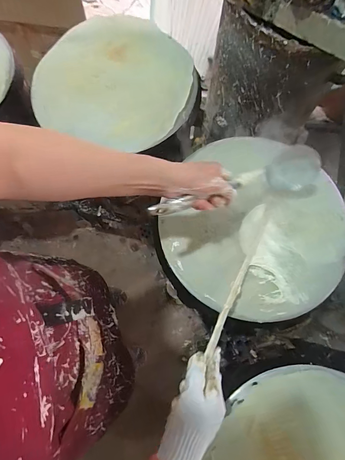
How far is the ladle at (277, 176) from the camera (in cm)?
46.8
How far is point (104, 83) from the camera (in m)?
0.646
